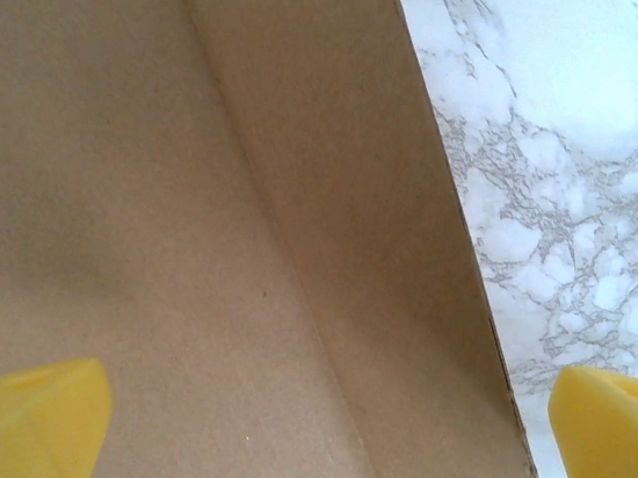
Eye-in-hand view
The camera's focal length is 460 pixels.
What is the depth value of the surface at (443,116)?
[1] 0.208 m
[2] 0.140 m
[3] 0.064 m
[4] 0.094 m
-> [1]
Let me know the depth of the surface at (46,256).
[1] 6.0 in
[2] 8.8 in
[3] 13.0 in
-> [1]
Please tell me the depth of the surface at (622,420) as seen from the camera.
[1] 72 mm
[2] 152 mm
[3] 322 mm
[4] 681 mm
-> [1]
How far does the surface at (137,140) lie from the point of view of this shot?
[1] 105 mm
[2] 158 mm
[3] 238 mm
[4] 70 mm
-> [2]
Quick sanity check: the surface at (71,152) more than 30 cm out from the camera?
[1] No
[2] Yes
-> [1]
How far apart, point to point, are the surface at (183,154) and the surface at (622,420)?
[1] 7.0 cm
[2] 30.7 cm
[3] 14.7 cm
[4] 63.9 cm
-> [3]
